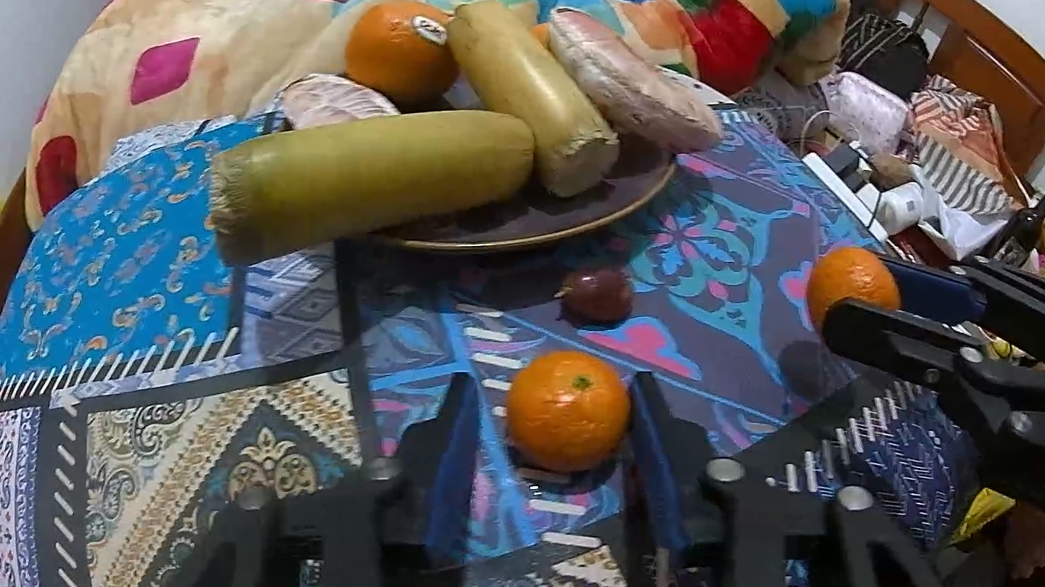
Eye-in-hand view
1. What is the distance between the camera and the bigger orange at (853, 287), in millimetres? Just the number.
116
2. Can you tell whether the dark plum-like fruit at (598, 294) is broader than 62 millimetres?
no
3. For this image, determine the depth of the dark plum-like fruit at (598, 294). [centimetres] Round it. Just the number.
15
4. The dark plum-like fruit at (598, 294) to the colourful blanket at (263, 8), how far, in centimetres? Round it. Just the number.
52
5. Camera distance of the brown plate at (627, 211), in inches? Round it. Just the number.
6
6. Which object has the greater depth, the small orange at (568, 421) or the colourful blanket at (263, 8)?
colourful blanket
